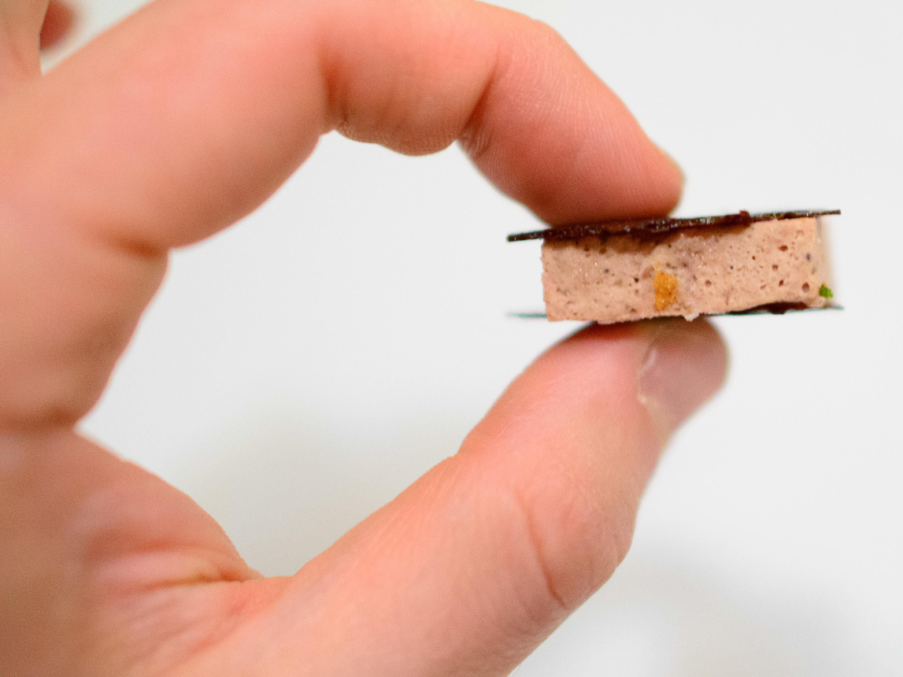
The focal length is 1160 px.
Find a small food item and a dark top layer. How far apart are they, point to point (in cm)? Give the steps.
Small food item: pixel (686, 267), depth ≈ 12.4 cm
Dark top layer: pixel (667, 223), depth ≈ 12.2 cm
Gap across the image ≈ 0.5 cm
Depth gap = 12.4 - 12.2 = 0.2 cm
Distance = √(gap across the image² + depth gap²) = √(0.5² + 0.2²) = 0.5 cm
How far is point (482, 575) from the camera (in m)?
0.10
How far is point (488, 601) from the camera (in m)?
0.10
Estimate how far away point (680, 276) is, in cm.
12.5
